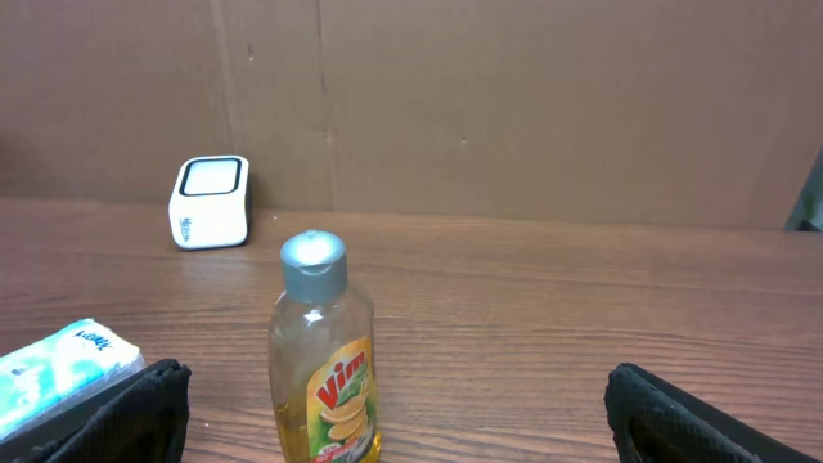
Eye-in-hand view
Moving the bottle horizontally to reach the teal packet: right or left? Answer: left
Is advancing the gripper 4 centimeters too little to take its fingertips up to the bottle? (Y/N) Answer: Y
